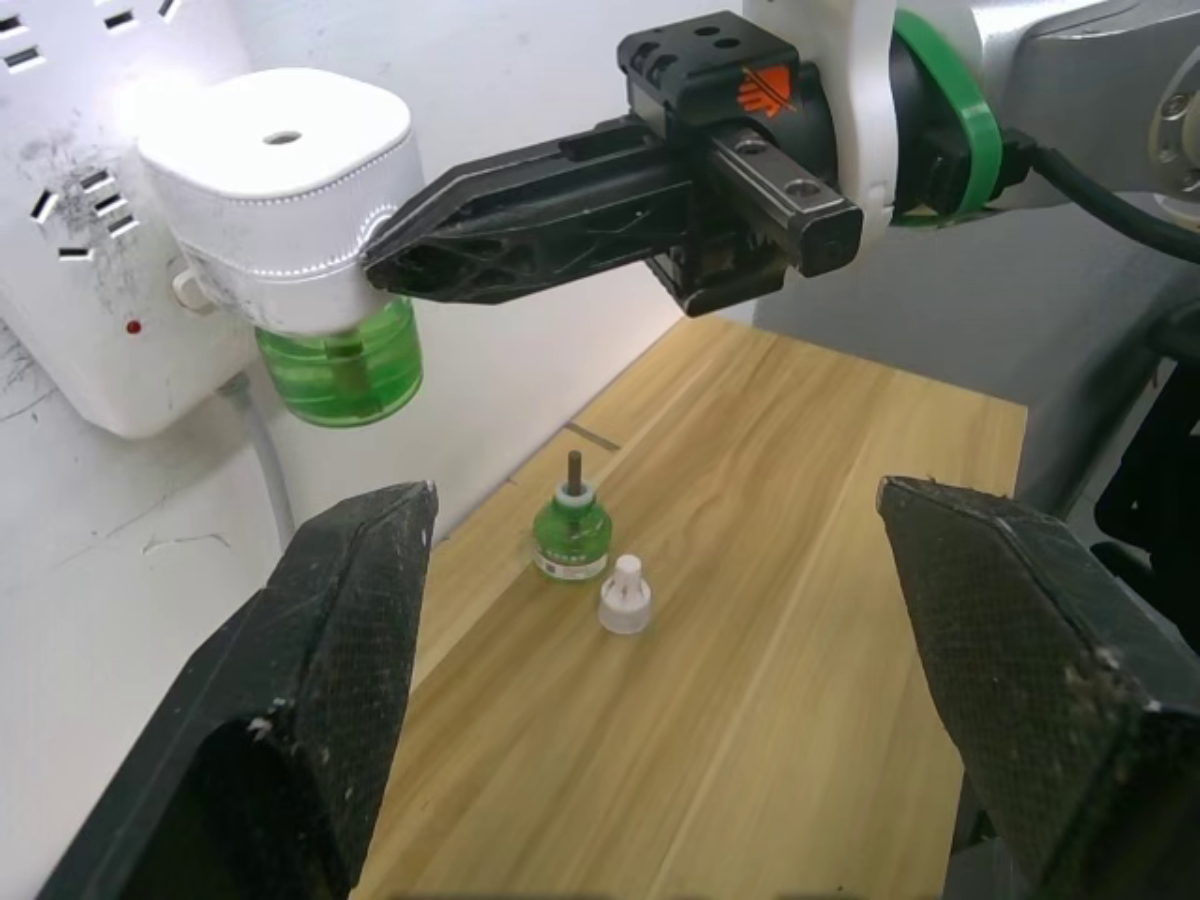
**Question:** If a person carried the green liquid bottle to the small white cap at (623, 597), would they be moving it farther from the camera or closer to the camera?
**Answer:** Farther

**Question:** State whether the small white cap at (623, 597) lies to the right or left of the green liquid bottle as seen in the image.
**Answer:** Right

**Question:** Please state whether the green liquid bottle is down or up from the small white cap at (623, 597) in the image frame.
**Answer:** Up

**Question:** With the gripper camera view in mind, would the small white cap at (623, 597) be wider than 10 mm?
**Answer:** Yep

